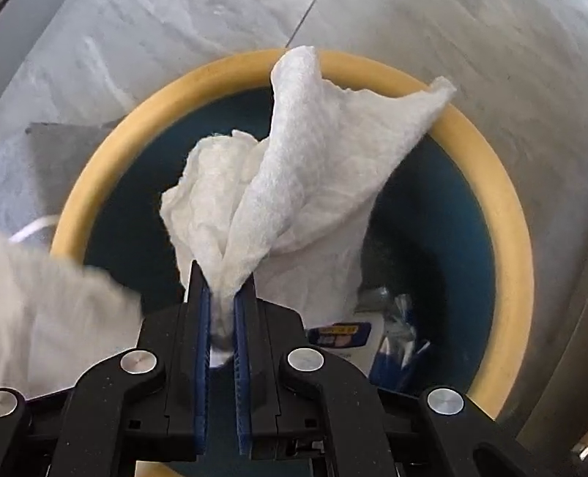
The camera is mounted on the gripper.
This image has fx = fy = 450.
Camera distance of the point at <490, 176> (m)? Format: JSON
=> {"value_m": 0.197}
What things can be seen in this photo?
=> A black gripper, crumpled white tissue, a round bin with a tan rim, some plastic packaging, a blurry white thing at the left and a grey floor.
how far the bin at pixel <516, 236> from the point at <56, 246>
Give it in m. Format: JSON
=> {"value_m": 0.242}
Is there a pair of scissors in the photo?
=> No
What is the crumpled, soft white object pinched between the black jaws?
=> It is a crumpled piece of tissue or paper towel.
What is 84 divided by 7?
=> 12
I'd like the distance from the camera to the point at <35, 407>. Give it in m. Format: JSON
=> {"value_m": 0.067}
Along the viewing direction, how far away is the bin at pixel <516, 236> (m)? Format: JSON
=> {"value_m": 0.189}
